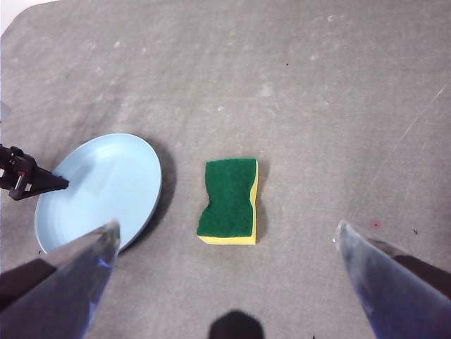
Operator: Need the left-right offset of the plate near (111,172) wrt the fingertips. I need it in inches. Tell me briefly.
Robot: About 7.2 inches left, I think.
Operator: Measure the gap from the fingertips to the sponge near (227,222). I need it in inches. Answer in a sentence.
Robot: It measures 9.0 inches.
Operator: How much does the wrist need to advance for the fingertips to be even with the plate near (111,172)? I need it in inches. Tell me briefly.
Robot: Something like 13.4 inches.
